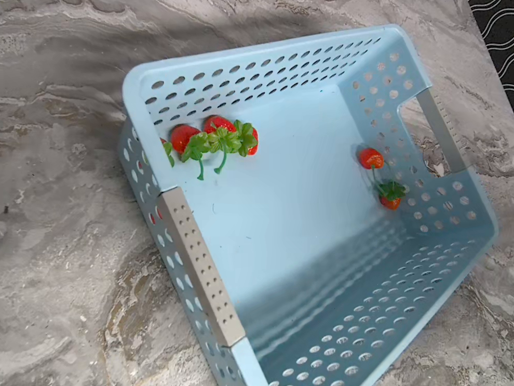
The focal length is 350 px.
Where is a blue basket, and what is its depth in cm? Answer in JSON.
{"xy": [313, 278], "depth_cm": 31.5}
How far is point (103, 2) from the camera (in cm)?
28.4
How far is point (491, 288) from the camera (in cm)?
44.7
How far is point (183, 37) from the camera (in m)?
0.314
